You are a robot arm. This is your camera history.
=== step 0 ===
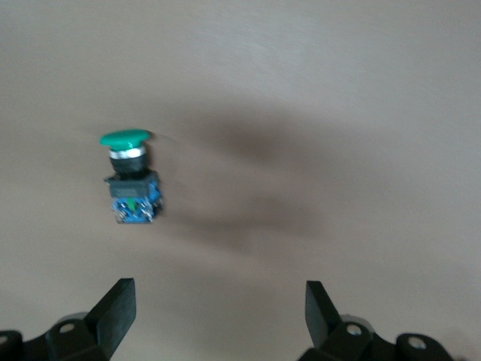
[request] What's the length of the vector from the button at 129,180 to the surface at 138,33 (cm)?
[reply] My estimate is 11.9cm.
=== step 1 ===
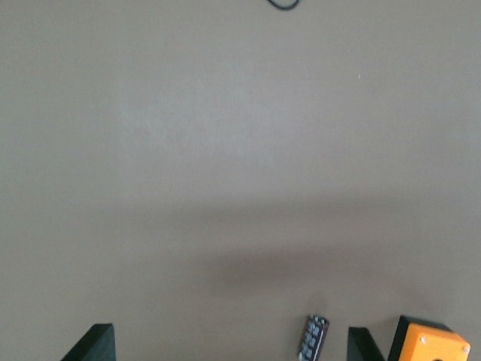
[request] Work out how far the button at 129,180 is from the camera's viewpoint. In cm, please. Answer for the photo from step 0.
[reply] 24.4cm or so.
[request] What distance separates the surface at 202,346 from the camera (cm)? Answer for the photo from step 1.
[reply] Around 55.9cm.
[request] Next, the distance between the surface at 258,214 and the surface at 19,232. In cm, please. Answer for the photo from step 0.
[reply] approx 25.1cm
